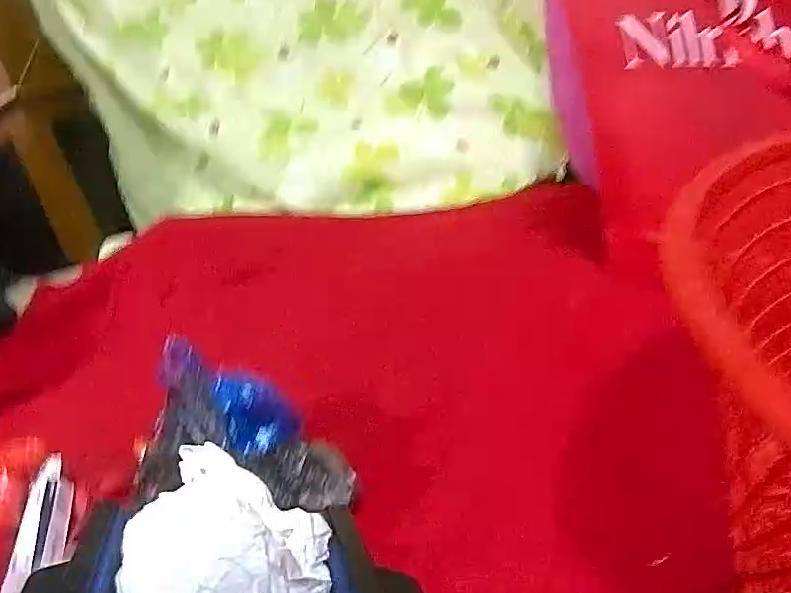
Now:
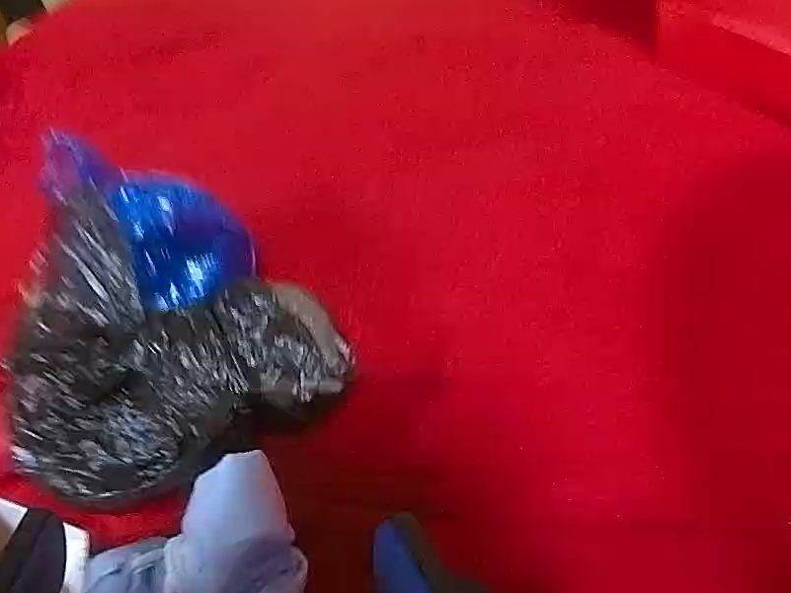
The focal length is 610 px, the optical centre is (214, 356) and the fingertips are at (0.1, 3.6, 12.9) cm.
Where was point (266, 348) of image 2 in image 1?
[302, 477]
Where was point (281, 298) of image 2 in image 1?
[316, 449]
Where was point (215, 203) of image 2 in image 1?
[278, 392]
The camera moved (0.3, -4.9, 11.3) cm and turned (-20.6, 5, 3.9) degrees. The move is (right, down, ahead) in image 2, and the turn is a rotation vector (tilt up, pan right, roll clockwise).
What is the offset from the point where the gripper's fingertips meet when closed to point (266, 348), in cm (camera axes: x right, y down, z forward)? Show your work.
Same point in image 1: (302, 477)
Lens distortion: small
Without the rotation = (302, 477) rotated by (20.6, -5, -3.9) degrees = (248, 251)
Disparity in y = 251 - 348 = -97 px
Pixels from centre = 251 - 356 = -105 px
Depth = (focal length * move down - pixels from centre * move ahead) / disparity = (610 * (-4.9) - (-105) * 11.3) / (-97) = (-2989 - (-1186.5)) / (-97) = -1802.5 / (-97) = 18.6 cm
Right of the camera = (x - centre x) * depth / focal length = (266 - 214) * 18.6 / 610 = 1.6 cm
Down from the camera = (y - centre y) * depth / focal length = (348 - 356) * 18.6 / 610 = -0.2 cm
From the fingertips = (right, down, depth) - fingertips = (1.6, -0.2, 18.6) - (0.1, 3.6, 12.9) = (1.5, -3.8, 5.7) cm
If I closed now, would that point be between the fingertips? no
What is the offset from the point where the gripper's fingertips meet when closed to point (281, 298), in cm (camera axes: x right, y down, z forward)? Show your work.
Same point in image 1: (316, 449)
Lens distortion: small
Without the rotation = (316, 449) rotated by (20.6, -5, -3.9) degrees = (261, 222)
Disparity in y = 222 - 298 = -76 px
Pixels from centre = 222 - 356 = -134 px
Depth = (focal length * move down - pixels from centre * move ahead) / disparity = (610 * (-4.9) - (-134) * 11.3) / (-76) = (-2989 - (-1514.2)) / (-76) = -1474.8 / (-76) = 19.4 cm
Right of the camera = (x - centre x) * depth / focal length = (281 - 214) * 19.4 / 610 = 2.1 cm
Down from the camera = (y - centre y) * depth / focal length = (298 - 356) * 19.4 / 610 = -1.8 cm
From the fingertips = (right, down, depth) - fingertips = (2.1, -1.8, 19.4) - (0.1, 3.6, 12.9) = (2.0, -5.4, 6.5) cm
If I closed now, would that point be between the fingertips? no
